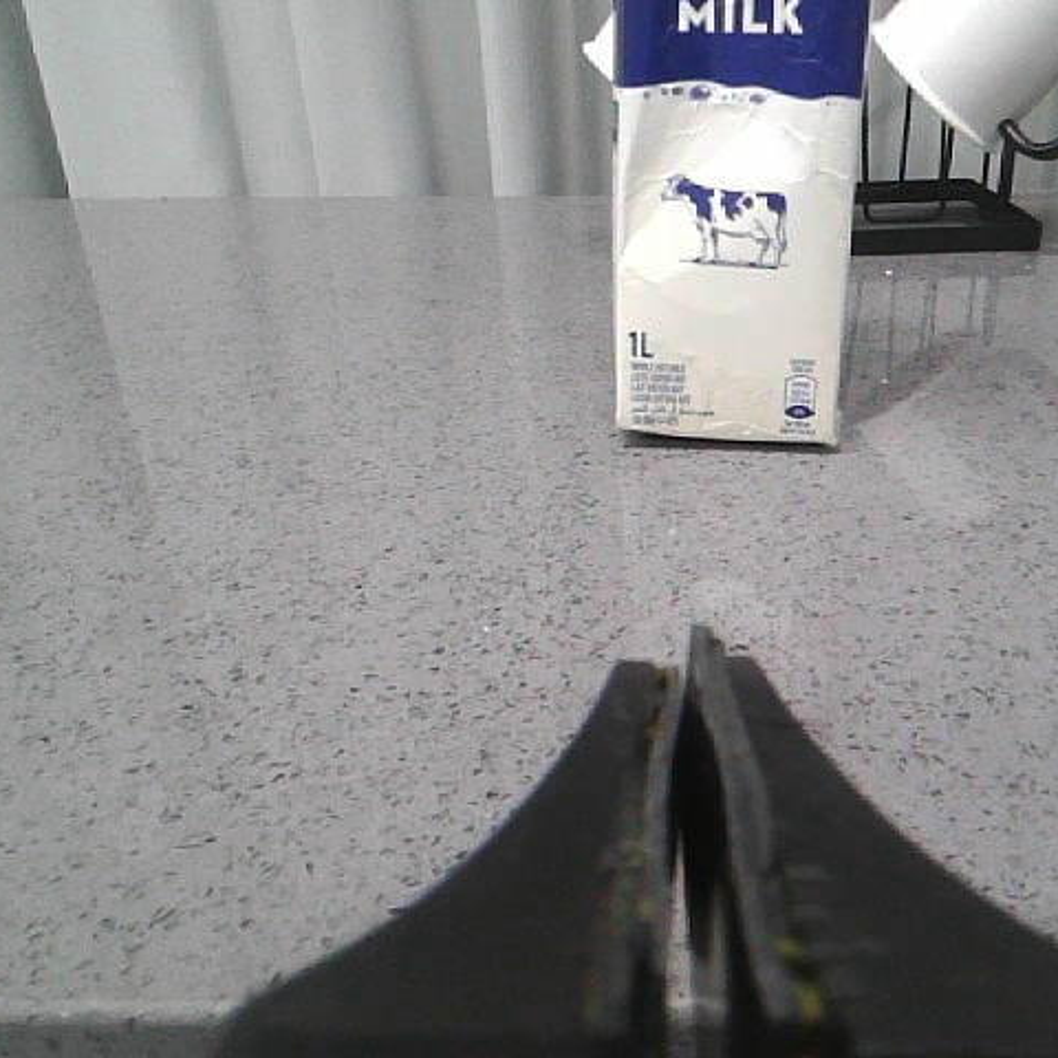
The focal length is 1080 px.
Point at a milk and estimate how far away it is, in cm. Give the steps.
Position in the image: (735, 89)
Edge pixels: (616, 222), (849, 222)
Apparent size = 849 − 616 = 233 px
Physical size ≈ 7.1 cm
Distance from the camera = focal length × physical size / apparent size = 1080 × 7.1 / 233 = 32.9 cm
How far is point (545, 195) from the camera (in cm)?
75.2
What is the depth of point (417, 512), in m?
0.33
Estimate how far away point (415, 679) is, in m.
0.25
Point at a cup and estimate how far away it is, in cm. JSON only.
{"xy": [984, 60], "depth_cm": 51.8}
